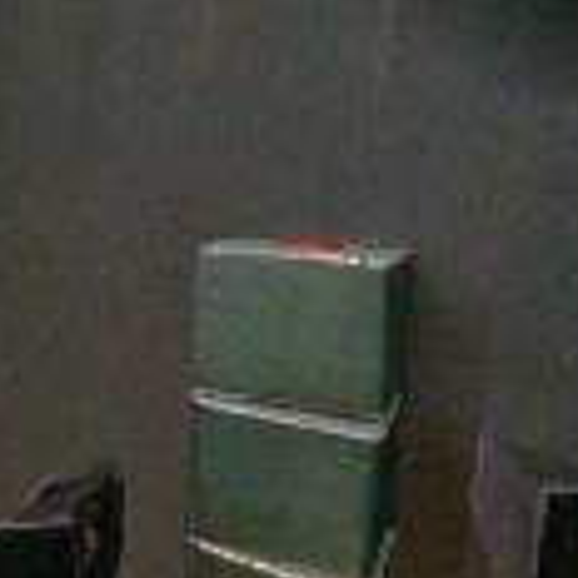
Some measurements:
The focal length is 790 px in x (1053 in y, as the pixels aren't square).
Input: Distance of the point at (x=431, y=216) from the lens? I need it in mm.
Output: 169
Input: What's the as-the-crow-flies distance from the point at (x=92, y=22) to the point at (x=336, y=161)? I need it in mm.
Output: 65
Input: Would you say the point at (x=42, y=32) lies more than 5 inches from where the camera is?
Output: yes
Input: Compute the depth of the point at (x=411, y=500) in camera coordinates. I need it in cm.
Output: 17.3
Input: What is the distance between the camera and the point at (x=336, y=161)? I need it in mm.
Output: 174
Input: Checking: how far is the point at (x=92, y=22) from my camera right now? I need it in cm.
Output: 18.9
